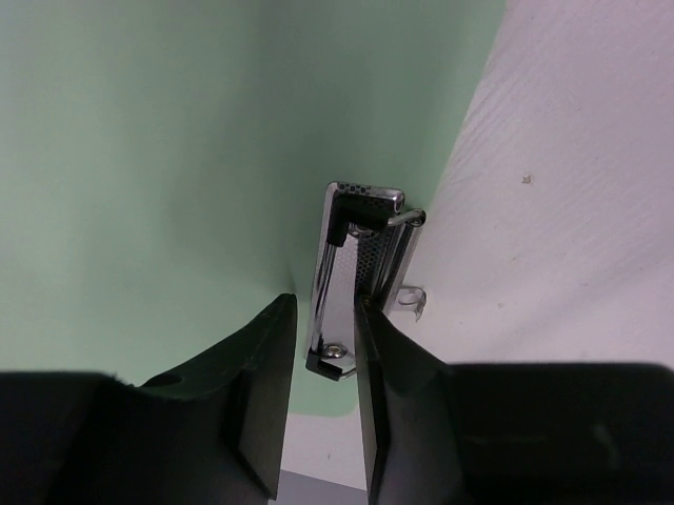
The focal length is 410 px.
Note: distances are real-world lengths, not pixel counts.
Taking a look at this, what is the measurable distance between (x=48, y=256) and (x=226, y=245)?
0.239 feet

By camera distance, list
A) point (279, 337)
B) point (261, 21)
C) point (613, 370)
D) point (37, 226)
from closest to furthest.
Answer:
point (613, 370) < point (261, 21) < point (279, 337) < point (37, 226)

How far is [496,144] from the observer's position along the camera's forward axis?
10.7 cm

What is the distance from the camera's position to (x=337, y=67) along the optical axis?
0.314 ft

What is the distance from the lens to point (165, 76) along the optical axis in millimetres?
100

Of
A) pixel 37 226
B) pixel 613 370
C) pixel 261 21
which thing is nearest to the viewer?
pixel 613 370

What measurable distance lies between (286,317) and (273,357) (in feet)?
0.09

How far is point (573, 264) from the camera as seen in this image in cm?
13.6

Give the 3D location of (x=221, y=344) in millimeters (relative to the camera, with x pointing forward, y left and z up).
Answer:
(97, 28, -20)

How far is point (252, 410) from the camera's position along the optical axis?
7.7 cm

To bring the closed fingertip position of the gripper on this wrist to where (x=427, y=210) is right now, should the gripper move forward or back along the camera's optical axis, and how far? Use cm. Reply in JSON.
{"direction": "back", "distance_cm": 2.5}

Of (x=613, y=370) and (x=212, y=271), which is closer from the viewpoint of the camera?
(x=613, y=370)

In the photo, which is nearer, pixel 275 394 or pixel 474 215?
pixel 275 394

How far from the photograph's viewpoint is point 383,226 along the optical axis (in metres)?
0.12

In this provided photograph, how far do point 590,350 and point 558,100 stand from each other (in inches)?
4.66

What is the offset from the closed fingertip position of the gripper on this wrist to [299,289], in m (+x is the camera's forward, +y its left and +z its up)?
(0.007, 0.009, 0.004)

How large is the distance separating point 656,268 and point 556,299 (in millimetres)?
32

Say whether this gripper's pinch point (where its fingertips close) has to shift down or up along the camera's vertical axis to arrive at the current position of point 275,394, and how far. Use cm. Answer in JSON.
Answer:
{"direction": "down", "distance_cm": 1.8}

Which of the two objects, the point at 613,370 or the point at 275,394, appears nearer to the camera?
the point at 613,370

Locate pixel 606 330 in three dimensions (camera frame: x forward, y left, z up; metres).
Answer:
(0.160, -0.105, -0.029)

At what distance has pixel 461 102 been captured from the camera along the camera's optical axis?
0.326ft

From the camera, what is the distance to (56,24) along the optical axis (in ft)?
0.31

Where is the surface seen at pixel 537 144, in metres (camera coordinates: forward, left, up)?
(0.106, -0.051, 0.029)

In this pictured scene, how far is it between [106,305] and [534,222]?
0.562 feet

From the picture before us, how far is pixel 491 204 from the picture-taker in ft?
0.40

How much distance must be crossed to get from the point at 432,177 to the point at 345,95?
33 millimetres

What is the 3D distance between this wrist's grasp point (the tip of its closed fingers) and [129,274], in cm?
7.7
